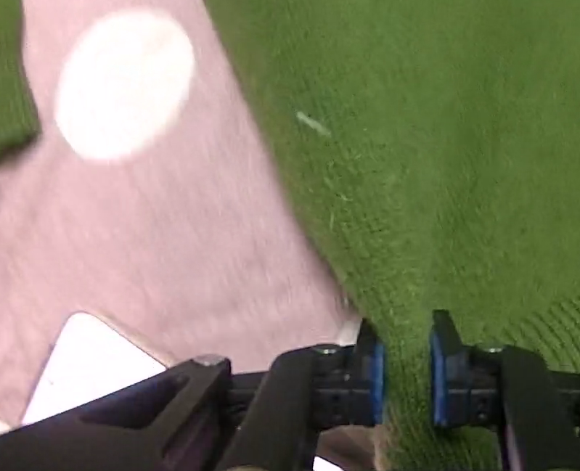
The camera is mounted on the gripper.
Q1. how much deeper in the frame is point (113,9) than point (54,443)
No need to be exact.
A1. 16 cm.

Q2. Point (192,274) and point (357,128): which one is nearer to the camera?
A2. Point (357,128).

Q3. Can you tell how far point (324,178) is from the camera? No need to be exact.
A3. 19 cm.

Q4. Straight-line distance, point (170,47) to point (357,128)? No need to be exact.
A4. 10 cm.

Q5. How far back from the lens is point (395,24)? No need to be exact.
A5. 20 cm.

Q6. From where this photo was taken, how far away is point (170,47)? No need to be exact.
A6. 23 cm.

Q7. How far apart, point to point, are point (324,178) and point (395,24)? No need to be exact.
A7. 7 cm.

